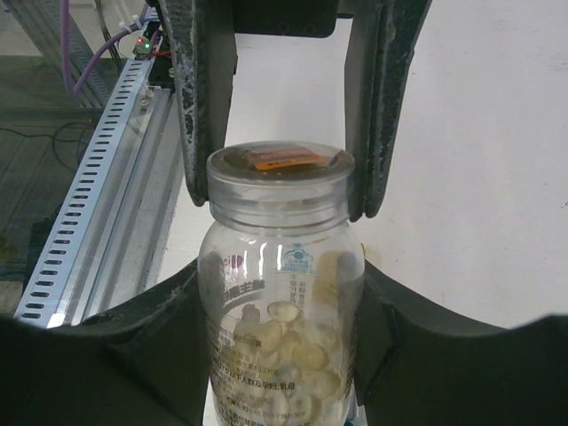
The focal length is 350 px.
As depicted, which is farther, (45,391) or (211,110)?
(211,110)

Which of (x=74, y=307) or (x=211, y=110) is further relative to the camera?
(x=74, y=307)

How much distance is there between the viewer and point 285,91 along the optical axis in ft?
1.458

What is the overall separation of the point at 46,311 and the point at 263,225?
0.333m

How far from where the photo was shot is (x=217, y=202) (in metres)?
0.086

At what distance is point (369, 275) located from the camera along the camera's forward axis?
110 millimetres

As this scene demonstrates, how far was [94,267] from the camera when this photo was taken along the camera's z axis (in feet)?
1.112

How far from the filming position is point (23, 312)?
12.56 inches

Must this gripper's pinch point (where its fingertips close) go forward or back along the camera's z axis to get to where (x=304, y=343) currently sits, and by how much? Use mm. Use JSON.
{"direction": "back", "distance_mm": 57}

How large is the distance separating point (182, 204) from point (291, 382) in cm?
30.1

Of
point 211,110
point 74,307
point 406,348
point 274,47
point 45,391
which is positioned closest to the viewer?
point 45,391

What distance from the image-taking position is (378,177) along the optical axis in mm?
89

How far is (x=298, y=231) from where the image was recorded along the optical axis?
84 mm

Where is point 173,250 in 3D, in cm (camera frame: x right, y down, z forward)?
(-11.1, 3.5, 34.2)

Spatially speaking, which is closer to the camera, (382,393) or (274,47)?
(382,393)

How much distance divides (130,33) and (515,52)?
55.8 cm

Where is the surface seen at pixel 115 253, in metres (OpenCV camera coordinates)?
(-0.171, 0.038, 0.346)

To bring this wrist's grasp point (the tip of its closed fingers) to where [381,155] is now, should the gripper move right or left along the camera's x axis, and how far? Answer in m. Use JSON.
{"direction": "right", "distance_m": 0.026}

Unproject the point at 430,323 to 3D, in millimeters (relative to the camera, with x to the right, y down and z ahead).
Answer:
(31, 23, 72)

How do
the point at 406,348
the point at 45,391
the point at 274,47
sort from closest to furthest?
the point at 45,391
the point at 406,348
the point at 274,47

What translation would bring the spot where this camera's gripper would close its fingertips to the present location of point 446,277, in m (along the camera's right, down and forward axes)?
(0.153, 0.041, 0.173)

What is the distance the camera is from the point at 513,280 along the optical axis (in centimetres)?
32.0

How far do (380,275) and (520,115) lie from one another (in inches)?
16.68

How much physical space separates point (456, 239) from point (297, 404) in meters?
0.298

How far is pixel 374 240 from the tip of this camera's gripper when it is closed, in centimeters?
21.3

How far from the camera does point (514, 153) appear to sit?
38.9cm

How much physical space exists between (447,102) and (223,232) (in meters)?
0.429
